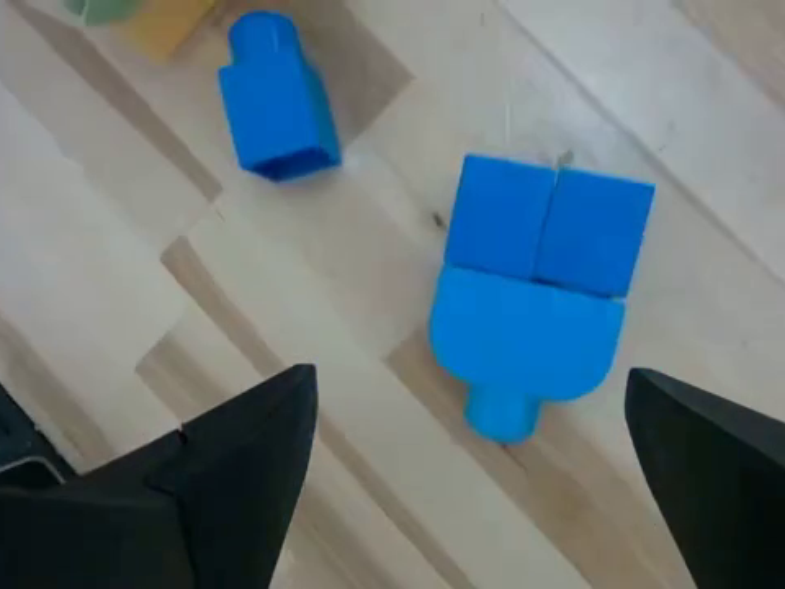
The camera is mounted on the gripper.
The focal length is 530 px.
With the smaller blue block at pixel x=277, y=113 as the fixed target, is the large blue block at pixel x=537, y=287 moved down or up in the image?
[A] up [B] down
[A] up
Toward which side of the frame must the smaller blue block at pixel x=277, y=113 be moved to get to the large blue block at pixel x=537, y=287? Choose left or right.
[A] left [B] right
[B] right
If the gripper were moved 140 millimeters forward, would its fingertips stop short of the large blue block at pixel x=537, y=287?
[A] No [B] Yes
[A] No
